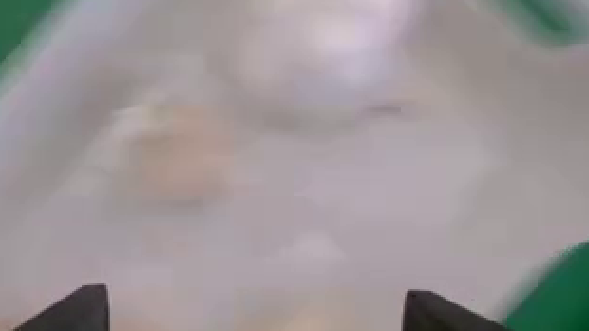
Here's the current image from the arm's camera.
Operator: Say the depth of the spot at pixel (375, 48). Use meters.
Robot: 0.17 meters
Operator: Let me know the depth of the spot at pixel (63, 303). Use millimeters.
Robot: 90 millimeters
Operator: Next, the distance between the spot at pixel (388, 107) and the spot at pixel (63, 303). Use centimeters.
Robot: 15 centimeters
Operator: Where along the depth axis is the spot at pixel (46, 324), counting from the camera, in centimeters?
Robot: 8 centimeters
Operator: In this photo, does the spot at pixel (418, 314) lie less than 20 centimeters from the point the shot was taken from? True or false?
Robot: true
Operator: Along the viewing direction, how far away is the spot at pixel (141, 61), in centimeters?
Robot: 20 centimeters
